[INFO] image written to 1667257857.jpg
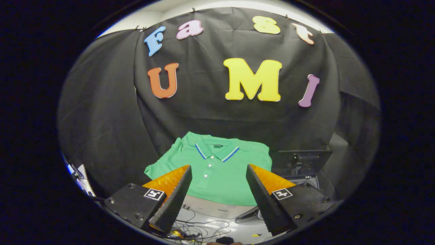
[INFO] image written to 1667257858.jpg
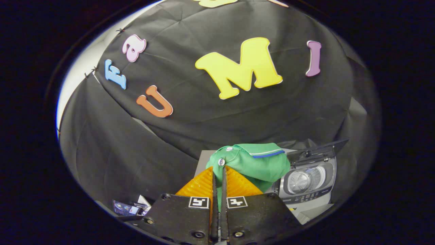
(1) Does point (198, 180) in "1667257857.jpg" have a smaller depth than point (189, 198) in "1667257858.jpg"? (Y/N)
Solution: N
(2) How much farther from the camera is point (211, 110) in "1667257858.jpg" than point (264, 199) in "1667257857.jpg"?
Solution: 25.3 in
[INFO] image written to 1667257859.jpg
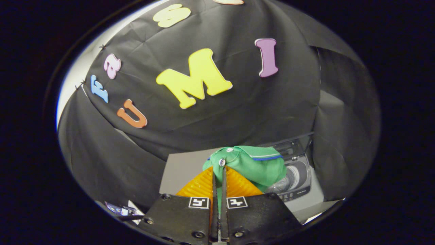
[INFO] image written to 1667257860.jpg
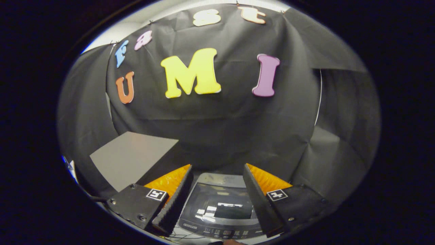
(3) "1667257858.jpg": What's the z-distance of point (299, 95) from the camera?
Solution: 20.2 in
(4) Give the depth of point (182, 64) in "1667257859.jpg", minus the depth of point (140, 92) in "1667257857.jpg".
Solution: -14.0 in
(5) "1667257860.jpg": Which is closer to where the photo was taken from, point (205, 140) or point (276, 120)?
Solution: point (276, 120)
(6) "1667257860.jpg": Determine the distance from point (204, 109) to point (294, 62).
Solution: 24.6 in
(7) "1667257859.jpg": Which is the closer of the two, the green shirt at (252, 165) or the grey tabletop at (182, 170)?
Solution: the green shirt
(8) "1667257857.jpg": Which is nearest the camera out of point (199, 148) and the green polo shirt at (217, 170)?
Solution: the green polo shirt at (217, 170)
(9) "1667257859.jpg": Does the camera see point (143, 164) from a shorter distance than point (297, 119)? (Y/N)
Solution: N
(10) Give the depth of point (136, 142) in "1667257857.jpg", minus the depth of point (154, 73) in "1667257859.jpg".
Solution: 11.9 in
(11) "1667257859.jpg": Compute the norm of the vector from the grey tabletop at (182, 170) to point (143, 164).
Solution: 32.0 in
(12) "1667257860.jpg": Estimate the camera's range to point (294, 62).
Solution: 15.8 in
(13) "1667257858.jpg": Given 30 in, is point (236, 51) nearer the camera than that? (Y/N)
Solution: Y
